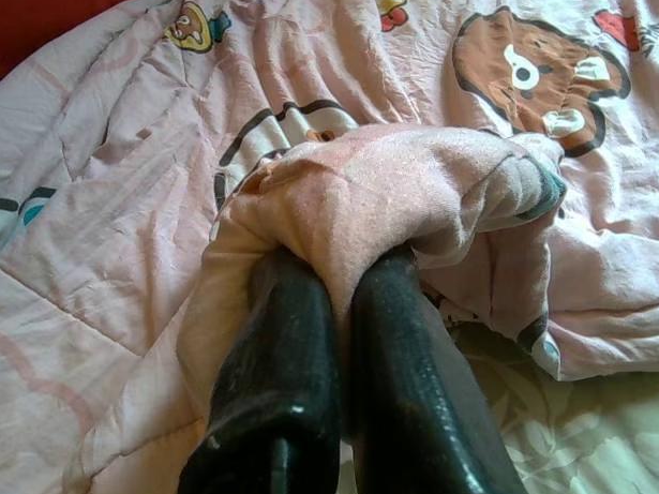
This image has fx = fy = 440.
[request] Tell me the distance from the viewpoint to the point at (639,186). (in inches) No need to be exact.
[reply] The camera is 15 in from the point at (639,186).
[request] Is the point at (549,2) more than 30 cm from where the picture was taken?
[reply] yep
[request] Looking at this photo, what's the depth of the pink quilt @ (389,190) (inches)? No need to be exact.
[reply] 3 in, roughly.
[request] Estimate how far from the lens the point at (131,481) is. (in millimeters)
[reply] It's 225 mm away.
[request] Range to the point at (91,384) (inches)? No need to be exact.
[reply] Its depth is about 12 in.
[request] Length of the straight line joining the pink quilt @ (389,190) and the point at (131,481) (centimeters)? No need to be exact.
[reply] Best guess: 23 cm.
